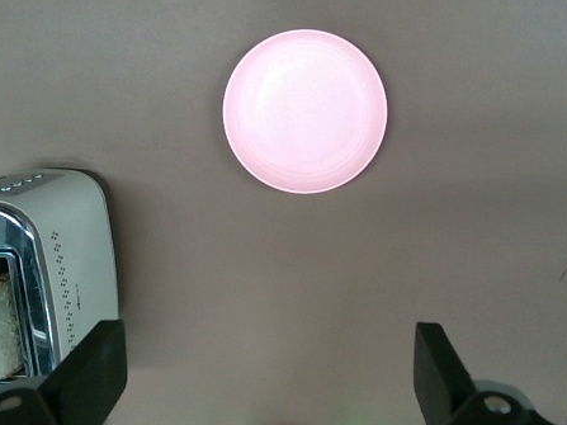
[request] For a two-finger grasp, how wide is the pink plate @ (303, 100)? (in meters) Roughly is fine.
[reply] 0.20 meters
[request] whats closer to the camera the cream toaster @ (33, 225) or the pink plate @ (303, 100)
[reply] the cream toaster
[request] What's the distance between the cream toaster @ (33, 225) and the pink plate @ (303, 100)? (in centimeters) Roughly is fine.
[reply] 33 centimeters
